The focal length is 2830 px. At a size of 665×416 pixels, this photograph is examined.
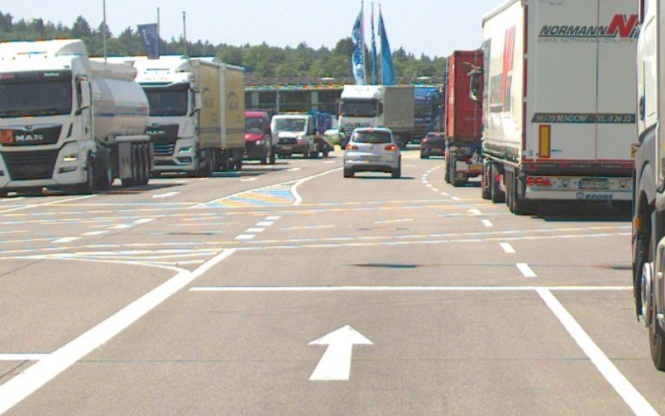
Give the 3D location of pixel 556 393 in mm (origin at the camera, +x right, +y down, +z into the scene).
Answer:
(1344, 1105, 17002)

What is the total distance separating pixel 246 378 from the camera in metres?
18.0

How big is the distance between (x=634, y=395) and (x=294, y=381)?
231 centimetres

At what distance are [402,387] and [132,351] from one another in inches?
136

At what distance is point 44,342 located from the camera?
2105cm

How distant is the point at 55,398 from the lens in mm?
16660

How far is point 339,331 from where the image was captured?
2219cm

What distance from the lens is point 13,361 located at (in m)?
19.4

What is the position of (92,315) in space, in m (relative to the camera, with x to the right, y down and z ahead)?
(-2.02, 0.90, 23.99)

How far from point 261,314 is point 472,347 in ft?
13.9

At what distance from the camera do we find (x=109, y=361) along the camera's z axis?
1935 cm

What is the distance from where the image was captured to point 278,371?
61.2ft

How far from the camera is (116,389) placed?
1741 centimetres

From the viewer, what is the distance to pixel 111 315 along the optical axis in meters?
24.0

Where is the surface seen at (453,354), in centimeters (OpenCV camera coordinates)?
(86, 103, 2003)
